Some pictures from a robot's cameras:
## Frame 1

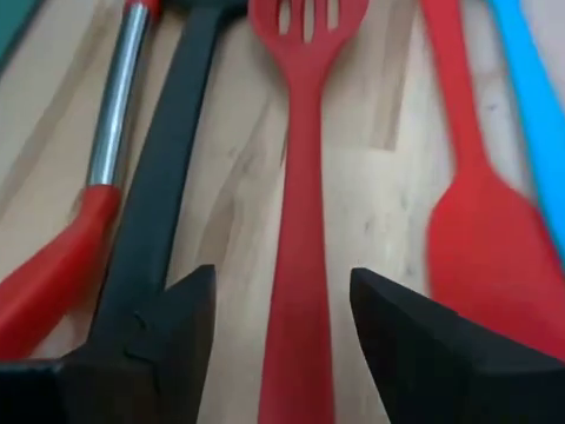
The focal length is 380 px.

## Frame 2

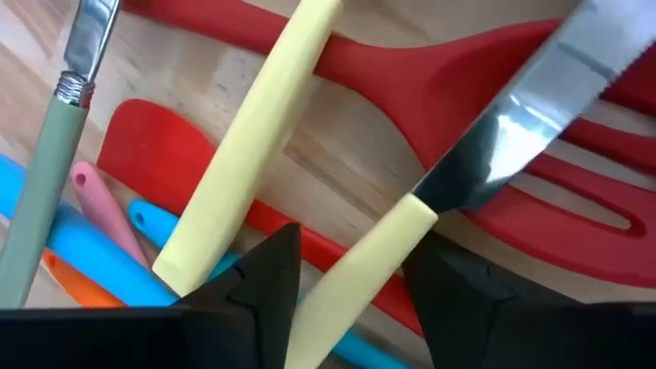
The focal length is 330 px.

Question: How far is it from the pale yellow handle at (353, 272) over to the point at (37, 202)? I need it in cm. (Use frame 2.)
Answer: Roughly 12.5 centimetres in a straight line.

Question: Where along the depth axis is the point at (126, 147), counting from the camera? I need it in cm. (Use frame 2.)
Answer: Looks like 14.1 centimetres.

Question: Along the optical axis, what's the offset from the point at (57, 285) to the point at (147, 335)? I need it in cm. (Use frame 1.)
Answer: Just about -5.7 centimetres.

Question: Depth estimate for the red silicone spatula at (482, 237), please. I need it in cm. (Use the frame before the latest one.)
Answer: Estimated at 13.9 centimetres.

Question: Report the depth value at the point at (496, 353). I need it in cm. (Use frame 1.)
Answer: Roughly 6.3 centimetres from the viewpoint.

